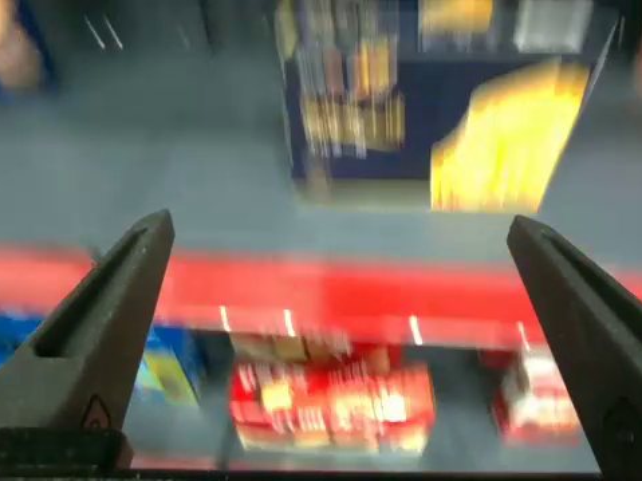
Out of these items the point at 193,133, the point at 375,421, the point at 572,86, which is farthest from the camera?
the point at 375,421

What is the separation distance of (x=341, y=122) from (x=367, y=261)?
85 millimetres

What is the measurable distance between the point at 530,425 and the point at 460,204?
361 mm

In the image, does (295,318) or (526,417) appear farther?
(526,417)

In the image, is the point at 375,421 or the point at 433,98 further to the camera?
the point at 375,421

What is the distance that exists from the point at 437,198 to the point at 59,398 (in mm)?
266

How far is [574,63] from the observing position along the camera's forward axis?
23.1 centimetres

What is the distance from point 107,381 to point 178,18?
46.7cm

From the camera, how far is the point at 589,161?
32.8 centimetres

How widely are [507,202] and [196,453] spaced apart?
0.48 meters

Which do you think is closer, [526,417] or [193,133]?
[193,133]

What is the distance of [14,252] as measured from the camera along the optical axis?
0.897ft

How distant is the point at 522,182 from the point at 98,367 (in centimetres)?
27.4

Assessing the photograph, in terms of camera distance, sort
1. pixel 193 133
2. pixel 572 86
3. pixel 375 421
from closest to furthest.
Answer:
1. pixel 572 86
2. pixel 193 133
3. pixel 375 421

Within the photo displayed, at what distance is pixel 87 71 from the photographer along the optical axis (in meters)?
0.42

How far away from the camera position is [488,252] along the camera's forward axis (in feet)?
0.88

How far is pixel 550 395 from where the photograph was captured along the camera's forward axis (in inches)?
18.21

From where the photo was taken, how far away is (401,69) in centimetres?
24.0

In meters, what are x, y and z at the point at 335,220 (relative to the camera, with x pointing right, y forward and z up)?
(0.010, 0.287, 0.013)

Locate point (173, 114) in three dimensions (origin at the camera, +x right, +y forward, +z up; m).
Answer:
(-0.124, 0.369, 0.106)

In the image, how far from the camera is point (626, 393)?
8.0 centimetres

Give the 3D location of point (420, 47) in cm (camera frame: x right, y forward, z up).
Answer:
(5.2, 23.2, 10.2)

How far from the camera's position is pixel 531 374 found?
459mm
